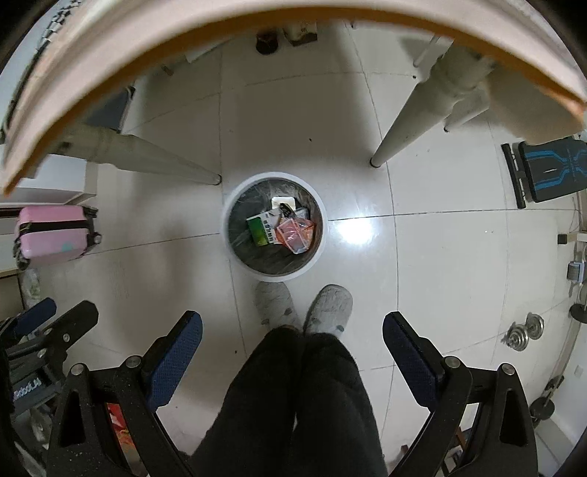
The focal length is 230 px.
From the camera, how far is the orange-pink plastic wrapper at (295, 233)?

I'd say 586mm.

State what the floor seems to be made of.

The floor seems to be made of glossy ceramic or stone tiles.

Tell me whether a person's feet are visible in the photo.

Yes, they are.

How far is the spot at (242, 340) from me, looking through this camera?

Somewhere near 810mm.

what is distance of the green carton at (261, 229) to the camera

The green carton at (261, 229) sits about 622mm away.

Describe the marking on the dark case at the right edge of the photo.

The dark case has blue lines on it.

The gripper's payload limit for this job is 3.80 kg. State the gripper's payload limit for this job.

The gripper's payload limit is 3.80 kg.

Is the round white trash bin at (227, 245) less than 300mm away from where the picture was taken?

No

